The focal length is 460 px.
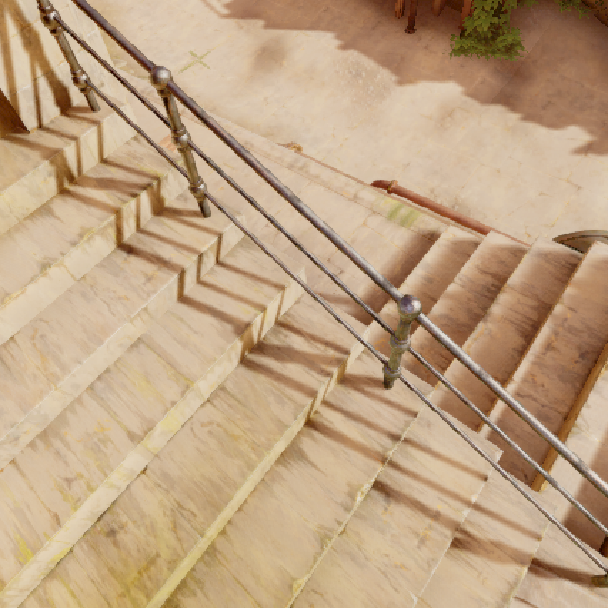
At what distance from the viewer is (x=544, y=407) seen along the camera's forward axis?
4.11 m

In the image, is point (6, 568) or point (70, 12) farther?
point (70, 12)

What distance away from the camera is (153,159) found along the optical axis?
278cm

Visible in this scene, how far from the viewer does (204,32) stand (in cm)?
1076

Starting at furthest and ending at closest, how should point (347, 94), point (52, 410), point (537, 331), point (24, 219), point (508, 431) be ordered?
point (347, 94) > point (537, 331) > point (508, 431) > point (24, 219) > point (52, 410)

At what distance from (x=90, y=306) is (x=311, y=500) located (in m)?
1.63

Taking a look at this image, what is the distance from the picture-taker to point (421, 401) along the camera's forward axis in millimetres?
2853

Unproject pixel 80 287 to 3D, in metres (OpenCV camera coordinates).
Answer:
(-1.32, -0.10, 2.57)

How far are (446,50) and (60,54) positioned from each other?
9.88m

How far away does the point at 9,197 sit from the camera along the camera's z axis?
2.44 metres

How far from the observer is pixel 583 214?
8.59 meters

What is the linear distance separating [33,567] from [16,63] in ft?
8.64

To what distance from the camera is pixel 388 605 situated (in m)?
2.56

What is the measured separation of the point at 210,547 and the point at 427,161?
27.8 ft

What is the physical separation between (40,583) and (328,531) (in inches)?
57.2

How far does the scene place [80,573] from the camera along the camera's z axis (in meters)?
2.26

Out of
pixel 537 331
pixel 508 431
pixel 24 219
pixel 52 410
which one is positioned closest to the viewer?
pixel 52 410

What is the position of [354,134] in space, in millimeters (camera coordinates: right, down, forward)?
(1036, -3607, 9542)

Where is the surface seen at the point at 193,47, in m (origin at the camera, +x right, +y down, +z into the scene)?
(-2.74, -6.33, 10.51)

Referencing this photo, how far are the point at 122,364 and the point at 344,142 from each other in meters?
8.11

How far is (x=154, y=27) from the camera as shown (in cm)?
1077

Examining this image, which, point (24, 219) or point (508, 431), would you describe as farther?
point (508, 431)

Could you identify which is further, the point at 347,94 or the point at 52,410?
the point at 347,94
